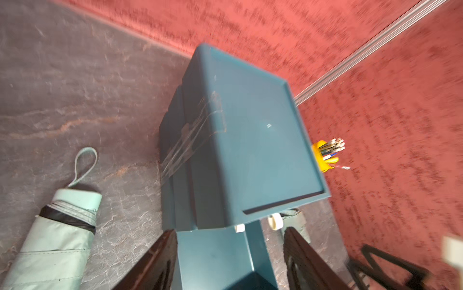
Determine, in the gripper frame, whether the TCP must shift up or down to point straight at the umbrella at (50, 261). You'd move down.
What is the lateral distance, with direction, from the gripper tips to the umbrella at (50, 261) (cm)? Just about 21.4 cm left.
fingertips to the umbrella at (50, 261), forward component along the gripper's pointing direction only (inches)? Looks like 2.0 in.
